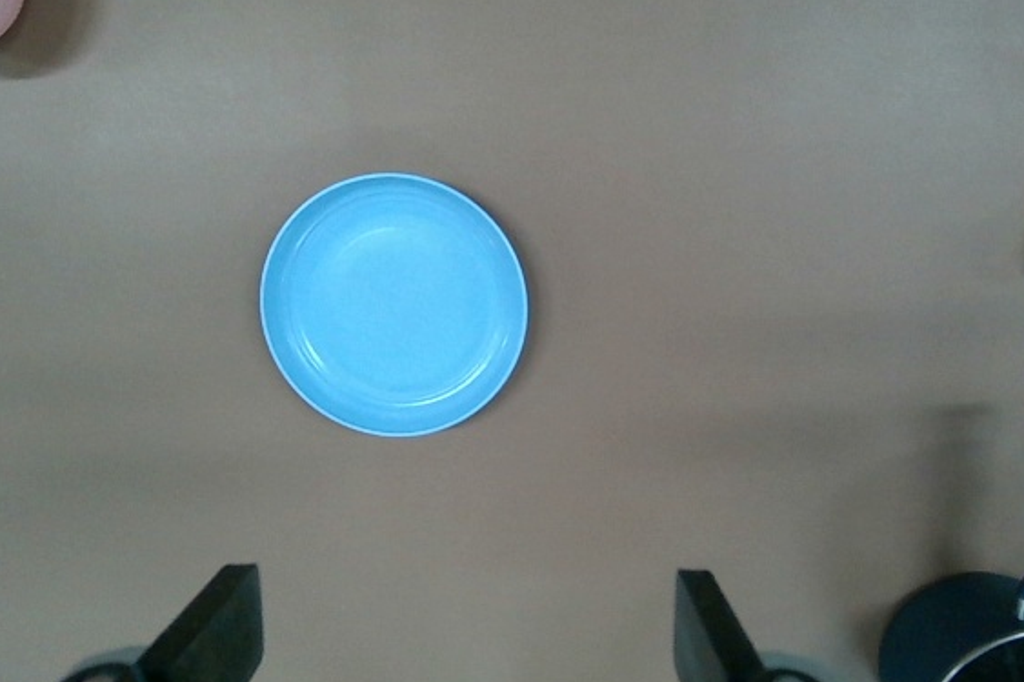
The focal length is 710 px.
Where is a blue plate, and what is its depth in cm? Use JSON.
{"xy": [393, 282], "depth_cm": 53.8}
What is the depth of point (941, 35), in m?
0.498
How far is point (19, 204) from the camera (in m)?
0.535
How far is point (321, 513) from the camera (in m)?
0.584
